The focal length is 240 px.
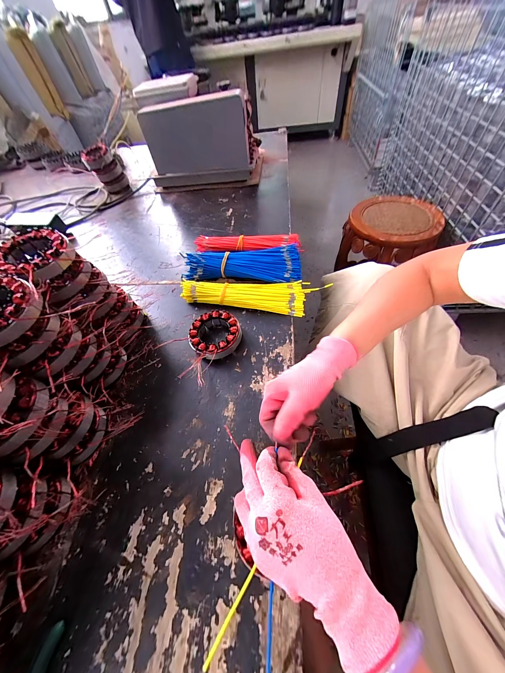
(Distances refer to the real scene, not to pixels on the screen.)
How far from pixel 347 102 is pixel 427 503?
286.2 cm

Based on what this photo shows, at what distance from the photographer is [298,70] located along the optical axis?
6.475 feet

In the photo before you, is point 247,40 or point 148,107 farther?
point 247,40

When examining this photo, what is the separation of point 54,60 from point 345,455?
2757 mm

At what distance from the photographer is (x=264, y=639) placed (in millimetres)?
218

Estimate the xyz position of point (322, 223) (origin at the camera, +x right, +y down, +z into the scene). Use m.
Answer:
(0.450, -0.726, 1.512)

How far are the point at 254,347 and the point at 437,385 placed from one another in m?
0.315

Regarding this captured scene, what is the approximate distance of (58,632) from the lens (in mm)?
238

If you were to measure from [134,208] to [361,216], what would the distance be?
80.1cm

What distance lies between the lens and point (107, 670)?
0.222m

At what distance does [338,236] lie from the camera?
1462 mm

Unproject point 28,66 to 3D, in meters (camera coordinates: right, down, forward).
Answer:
(-1.216, -1.467, 1.281)

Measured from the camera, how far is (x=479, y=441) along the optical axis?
312 millimetres

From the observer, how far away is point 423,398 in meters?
0.399

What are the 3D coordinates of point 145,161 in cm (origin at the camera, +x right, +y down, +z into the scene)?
(-40.3, -65.6, 88.4)

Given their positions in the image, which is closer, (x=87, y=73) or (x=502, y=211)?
(x=502, y=211)

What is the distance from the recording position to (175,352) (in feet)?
1.380

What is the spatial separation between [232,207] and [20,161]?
1.089m

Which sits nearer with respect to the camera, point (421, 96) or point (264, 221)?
point (264, 221)

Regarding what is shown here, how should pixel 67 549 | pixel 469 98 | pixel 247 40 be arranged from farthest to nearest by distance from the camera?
pixel 247 40
pixel 469 98
pixel 67 549

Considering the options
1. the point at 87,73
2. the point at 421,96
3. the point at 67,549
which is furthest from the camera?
the point at 87,73

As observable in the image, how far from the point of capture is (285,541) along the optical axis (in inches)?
7.60

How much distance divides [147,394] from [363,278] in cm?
46.0
